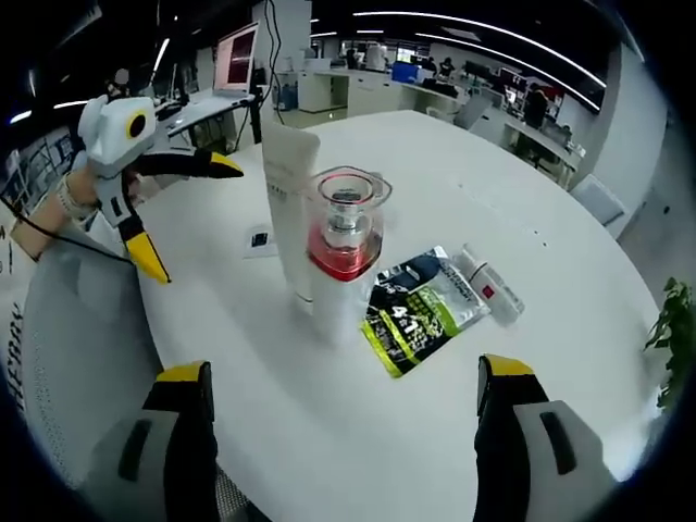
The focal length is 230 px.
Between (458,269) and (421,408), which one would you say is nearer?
(421,408)

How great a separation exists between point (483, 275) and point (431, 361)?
12.9cm

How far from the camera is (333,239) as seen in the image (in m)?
0.121

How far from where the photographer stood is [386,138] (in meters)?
0.585

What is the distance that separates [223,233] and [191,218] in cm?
9.6

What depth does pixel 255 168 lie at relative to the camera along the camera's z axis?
1.476 ft

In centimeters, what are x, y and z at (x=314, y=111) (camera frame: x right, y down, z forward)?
(-46.9, -237.4, 306.2)

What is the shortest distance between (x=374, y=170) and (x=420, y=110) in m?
2.557

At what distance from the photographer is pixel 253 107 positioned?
62.6 centimetres

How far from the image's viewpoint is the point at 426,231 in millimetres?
335

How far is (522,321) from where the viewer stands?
236 millimetres

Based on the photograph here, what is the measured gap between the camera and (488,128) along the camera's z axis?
1.495 metres

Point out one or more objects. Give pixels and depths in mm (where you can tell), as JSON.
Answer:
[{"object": "clear-capped pump bottle", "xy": [339, 252]}, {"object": "green sachet", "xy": [417, 311], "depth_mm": 243}]

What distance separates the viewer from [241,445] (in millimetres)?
147

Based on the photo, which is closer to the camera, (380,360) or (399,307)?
(380,360)

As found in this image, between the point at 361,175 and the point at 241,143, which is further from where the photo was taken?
the point at 241,143

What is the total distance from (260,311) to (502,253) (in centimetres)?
36.7

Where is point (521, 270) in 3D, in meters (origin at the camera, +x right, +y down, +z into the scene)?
(0.286, 0.014, 0.293)
